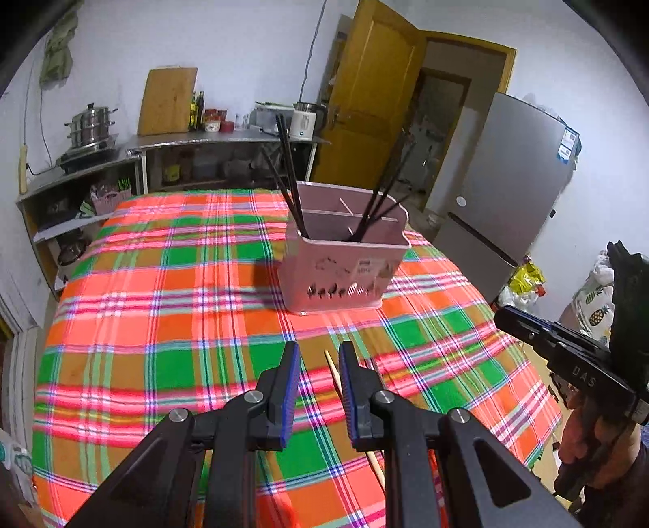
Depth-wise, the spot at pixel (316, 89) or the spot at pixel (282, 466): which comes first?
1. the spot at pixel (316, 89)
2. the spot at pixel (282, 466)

2

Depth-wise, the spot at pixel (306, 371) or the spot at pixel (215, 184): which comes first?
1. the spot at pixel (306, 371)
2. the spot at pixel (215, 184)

1

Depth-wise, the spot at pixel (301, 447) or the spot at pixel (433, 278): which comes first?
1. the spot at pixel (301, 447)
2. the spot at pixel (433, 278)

1

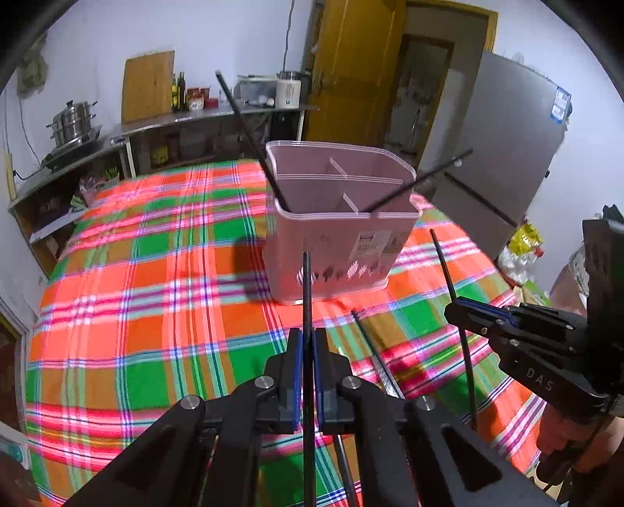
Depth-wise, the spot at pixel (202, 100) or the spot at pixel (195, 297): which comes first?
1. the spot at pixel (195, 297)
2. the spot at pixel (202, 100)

1

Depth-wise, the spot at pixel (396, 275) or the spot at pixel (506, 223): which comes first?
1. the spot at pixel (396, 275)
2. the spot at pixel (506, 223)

1

